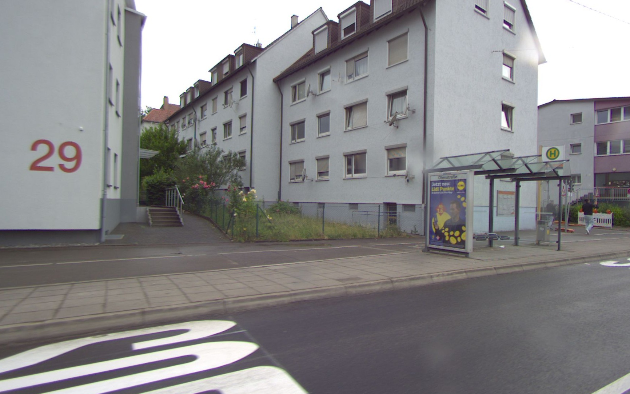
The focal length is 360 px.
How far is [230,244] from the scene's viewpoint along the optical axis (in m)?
11.1

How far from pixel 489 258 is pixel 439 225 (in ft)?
5.11

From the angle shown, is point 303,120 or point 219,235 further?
point 303,120

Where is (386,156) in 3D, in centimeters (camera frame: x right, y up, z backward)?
(359, 193, -1806)

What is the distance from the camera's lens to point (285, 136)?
25.7 meters

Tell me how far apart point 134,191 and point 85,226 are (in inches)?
201

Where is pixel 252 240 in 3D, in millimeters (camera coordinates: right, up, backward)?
(-2180, -1453, -12400)

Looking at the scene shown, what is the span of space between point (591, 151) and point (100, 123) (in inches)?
1489

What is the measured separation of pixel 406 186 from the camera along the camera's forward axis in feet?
55.4

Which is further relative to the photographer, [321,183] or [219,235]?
[321,183]

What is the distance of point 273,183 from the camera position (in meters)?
26.3

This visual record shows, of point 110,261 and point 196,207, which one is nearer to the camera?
point 110,261

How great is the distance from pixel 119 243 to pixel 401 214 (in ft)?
39.1

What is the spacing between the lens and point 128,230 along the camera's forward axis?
1291 centimetres

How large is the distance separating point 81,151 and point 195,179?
10.8 metres

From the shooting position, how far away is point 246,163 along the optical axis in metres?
26.2

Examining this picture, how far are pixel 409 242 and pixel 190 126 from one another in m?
31.0

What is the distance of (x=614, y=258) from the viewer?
10.1 meters

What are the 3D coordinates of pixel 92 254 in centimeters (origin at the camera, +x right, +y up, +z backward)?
(-566, -140, -900)

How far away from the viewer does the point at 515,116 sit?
67.4ft

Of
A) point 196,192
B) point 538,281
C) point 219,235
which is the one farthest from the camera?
point 196,192

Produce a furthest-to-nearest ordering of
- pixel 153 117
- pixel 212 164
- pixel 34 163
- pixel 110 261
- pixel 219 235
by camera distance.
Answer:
pixel 153 117
pixel 212 164
pixel 219 235
pixel 34 163
pixel 110 261

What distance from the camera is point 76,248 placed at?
32.1 ft
